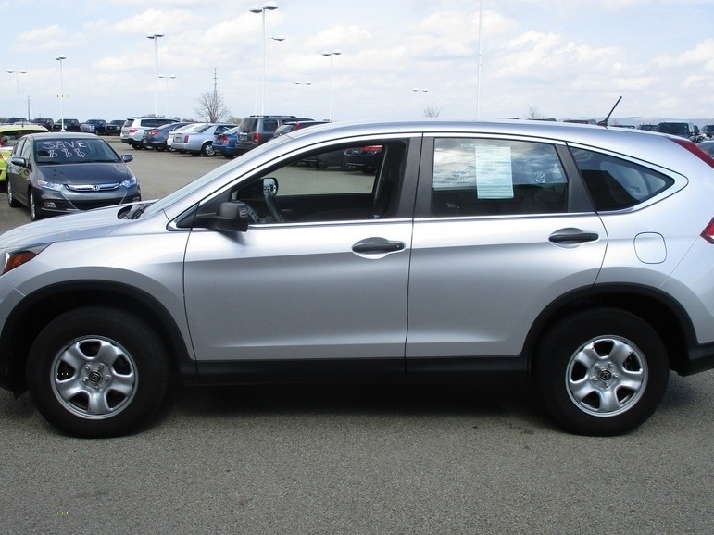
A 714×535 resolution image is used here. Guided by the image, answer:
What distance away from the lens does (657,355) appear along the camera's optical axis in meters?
4.76

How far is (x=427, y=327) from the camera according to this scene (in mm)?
4736

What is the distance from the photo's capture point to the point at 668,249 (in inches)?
188

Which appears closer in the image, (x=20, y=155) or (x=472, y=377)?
(x=472, y=377)

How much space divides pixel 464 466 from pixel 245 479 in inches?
44.3

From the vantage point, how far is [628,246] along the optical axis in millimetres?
4741

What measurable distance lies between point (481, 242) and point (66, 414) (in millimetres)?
2464

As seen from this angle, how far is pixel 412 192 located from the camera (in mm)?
4792

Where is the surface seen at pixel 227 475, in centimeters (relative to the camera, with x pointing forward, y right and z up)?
(432, -65, -105)

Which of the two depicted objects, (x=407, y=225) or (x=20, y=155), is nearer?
(x=407, y=225)

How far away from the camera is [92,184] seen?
14.7m

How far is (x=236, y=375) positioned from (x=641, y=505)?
218 cm

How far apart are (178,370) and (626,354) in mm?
2487

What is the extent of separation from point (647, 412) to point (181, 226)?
280cm

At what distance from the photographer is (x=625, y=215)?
4.80 m

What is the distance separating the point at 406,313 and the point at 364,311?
23 cm

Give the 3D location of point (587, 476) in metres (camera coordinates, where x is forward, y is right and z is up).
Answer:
(4.36, 1.17, -1.06)

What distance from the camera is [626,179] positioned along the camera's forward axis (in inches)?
193

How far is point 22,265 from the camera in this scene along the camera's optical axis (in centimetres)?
467

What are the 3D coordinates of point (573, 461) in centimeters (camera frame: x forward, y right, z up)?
(455, 114, -102)
